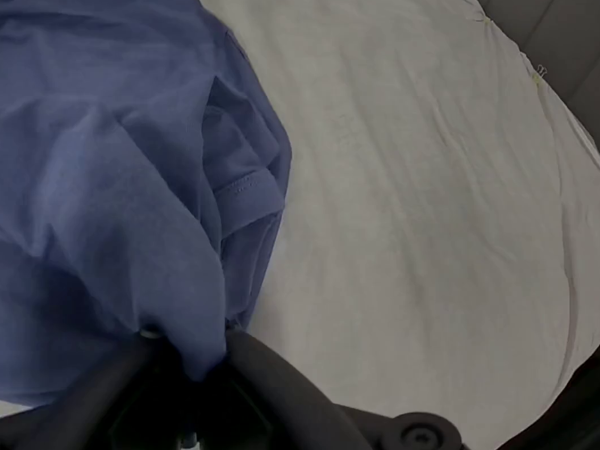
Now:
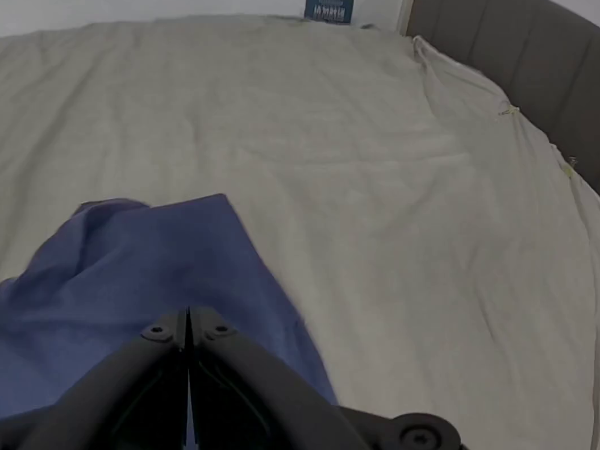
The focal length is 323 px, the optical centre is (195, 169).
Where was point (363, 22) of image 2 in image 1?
out of view
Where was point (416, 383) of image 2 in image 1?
[359, 127]
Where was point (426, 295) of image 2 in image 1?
[370, 71]
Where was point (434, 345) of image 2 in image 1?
[378, 108]
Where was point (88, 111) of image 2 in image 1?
out of view
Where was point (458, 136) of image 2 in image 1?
[423, 8]
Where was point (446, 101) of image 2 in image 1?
out of view
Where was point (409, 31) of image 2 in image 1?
out of view
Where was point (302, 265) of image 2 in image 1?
[244, 17]
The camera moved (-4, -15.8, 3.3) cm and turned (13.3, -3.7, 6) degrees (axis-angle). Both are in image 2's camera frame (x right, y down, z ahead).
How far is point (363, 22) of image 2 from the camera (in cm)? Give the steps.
Match in image 1: out of view, so can't triangulate
Estimated depth ≈ 96.5 cm
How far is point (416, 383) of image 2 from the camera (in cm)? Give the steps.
Match in image 1: (359, 127)
Lens distortion: too large to triangulate
Estimated depth ≈ 17.4 cm
